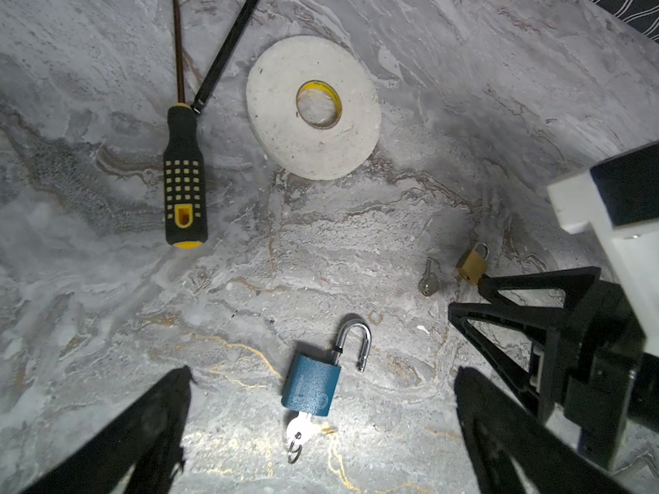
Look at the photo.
- To widen the gap between the blue padlock at pixel x=312, y=381 and the black-and-yellow screwdriver at pixel x=184, y=179 by moving only the blue padlock at pixel x=312, y=381, should it be shoved left or right in the image?
- Right
- If a robot used the black-and-yellow screwdriver at pixel x=184, y=179's position as its estimate of where the key at pixel x=300, y=427 is, which way would that estimate be off in the image, left or right?
- Left
- In OpenGL-style texture coordinates with v = 0 at the bottom of the image, which has the greater v, the blue padlock at pixel x=312, y=381 or the black-and-yellow screwdriver at pixel x=184, y=179?
- The black-and-yellow screwdriver
